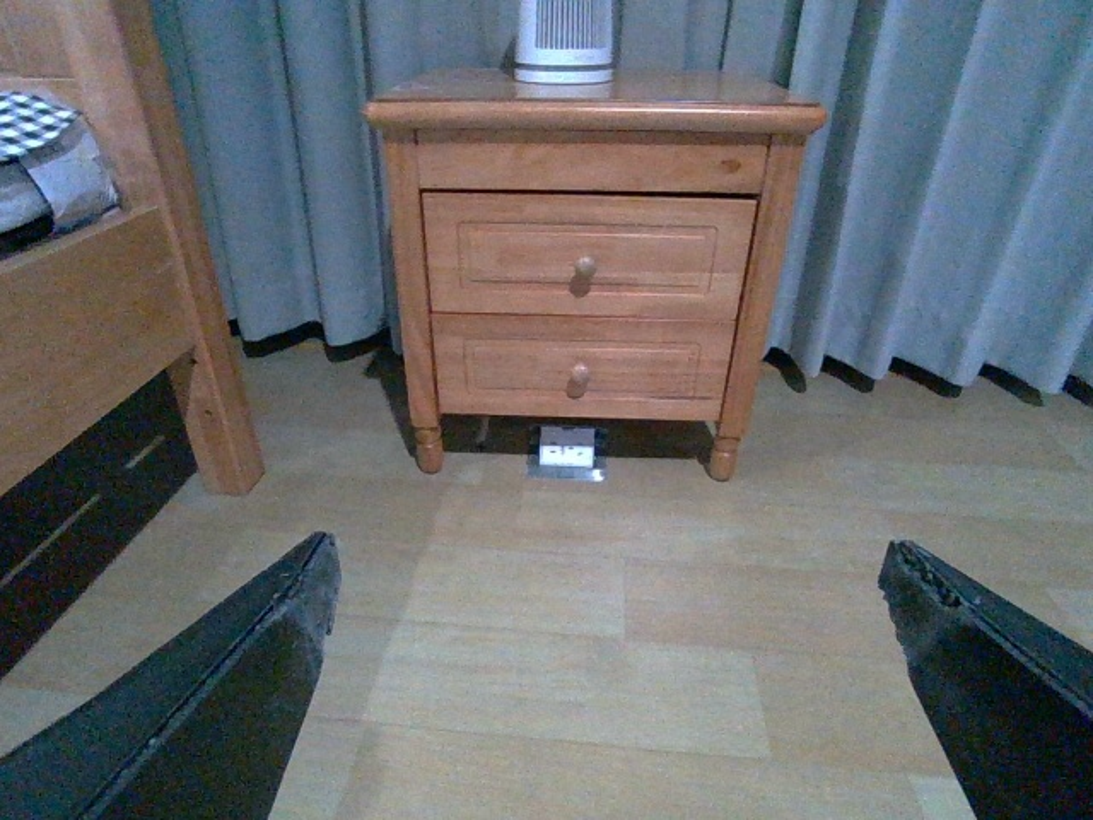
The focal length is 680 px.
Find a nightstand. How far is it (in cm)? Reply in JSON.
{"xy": [463, 110], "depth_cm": 69.3}
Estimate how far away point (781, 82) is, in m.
0.93
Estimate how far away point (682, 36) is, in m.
0.91
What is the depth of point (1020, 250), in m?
1.04
